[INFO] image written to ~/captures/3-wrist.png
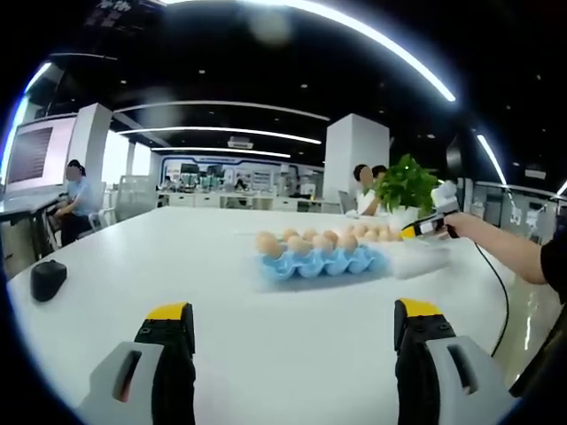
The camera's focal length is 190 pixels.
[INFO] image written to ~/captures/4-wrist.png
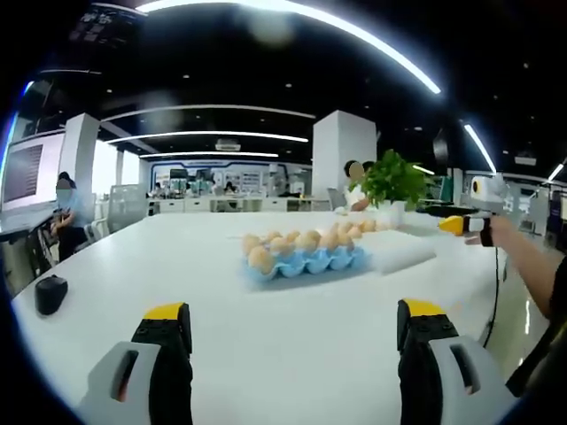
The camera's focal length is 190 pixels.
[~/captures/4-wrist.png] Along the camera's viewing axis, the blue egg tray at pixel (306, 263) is 0.30 metres out.
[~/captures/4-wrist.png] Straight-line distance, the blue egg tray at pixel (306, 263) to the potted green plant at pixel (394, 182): 0.59 metres.
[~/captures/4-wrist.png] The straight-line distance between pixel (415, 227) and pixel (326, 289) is 0.78 metres.
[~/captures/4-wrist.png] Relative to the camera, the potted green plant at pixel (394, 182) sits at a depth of 0.67 metres.
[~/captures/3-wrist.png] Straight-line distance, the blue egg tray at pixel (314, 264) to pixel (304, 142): 5.67 metres.
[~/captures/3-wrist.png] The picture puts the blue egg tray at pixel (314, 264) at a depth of 0.28 metres.
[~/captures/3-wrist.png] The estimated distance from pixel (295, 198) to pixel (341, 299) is 2.76 metres.
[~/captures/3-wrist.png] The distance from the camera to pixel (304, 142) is 5.43 metres.
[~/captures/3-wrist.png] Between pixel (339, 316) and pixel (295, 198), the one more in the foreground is pixel (339, 316).
